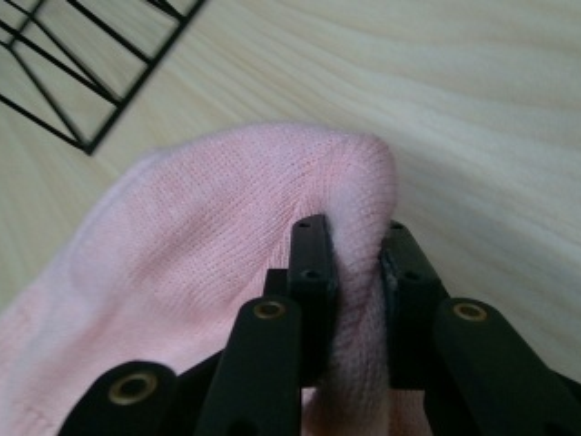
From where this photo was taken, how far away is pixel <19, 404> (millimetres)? 188 millimetres
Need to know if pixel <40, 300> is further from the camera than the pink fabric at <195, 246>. yes
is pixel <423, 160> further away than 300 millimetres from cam no
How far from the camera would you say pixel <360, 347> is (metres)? 0.078 metres
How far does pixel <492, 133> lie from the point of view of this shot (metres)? 0.128 metres
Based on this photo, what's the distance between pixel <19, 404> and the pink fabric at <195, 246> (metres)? 0.122 metres
